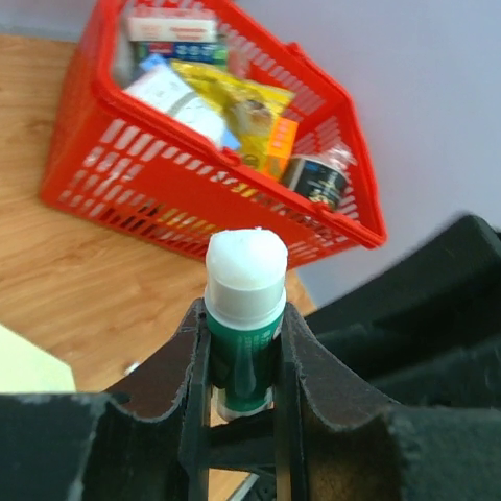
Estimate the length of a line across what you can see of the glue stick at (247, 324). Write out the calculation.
Real size ≈ 1.8 cm
Edges: (207, 323), (280, 325)
Apparent size = sqrt((280 - 207)^2 + (325 - 323)^2) = 73 px
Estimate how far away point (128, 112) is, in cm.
40.1
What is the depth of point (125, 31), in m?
0.588
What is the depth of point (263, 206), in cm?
56.4
